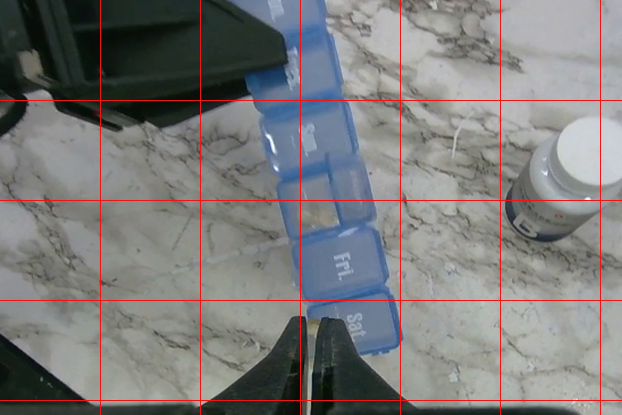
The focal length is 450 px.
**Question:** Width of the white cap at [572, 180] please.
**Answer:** 4.1cm.

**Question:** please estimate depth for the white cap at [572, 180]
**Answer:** 22.6cm.

